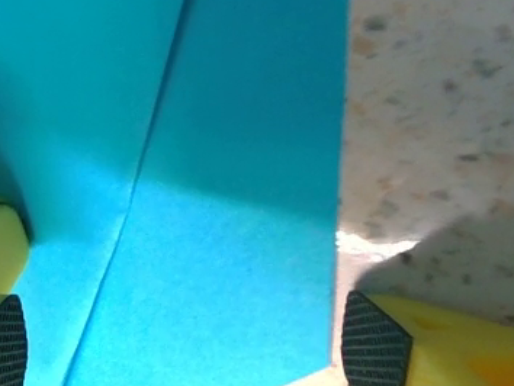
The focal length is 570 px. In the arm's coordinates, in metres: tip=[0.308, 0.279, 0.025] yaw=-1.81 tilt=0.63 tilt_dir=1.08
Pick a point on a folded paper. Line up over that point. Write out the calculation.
Folded paper: at (189, 121)
Where the gripper would land: (236, 274)
Gap right in the image ≈ -0.010 m
Gap up in the image ≈ 0.028 m
Image right, in the arm's axes = (cos(yaw), sin(yaw)) = (cos(-1.81), sin(-1.81)) = (-0.237, -0.972)
Image up, in the arm's axes = (-sin(yaw), cos(yaw)) = (0.972, -0.237)
Move = gap right × image right + gap up × image up = -0.010 × (-0.237, -0.972) + 0.028 × (0.972, -0.237) = (0.030, 0.003) m
New position = tip + move = (0.308, 0.279) + (0.030, 0.003) = (0.338, 0.282) m
Distance to move = √(0.030² + 0.003²) = 0.030 m
Lined up to begin with (within 0.02 m)? 0.030 ≥ 0.02, so no
